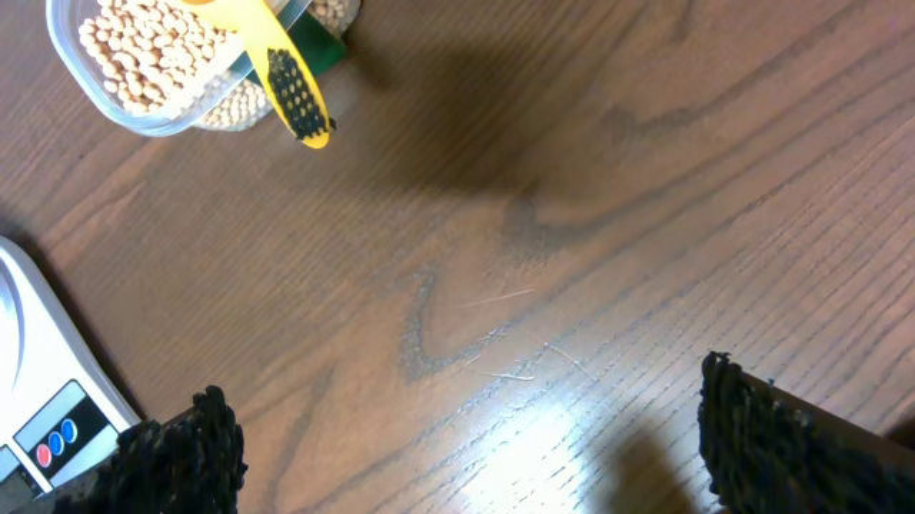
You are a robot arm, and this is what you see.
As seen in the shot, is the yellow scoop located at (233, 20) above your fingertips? yes
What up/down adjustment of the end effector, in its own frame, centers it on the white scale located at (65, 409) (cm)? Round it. down: 14 cm
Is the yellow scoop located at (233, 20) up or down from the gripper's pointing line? up
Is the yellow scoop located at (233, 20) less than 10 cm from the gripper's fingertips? no
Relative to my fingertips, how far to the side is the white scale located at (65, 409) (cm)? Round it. left: 25 cm
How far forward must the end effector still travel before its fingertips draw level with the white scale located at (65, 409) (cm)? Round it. 16 cm
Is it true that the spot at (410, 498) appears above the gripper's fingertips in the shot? no
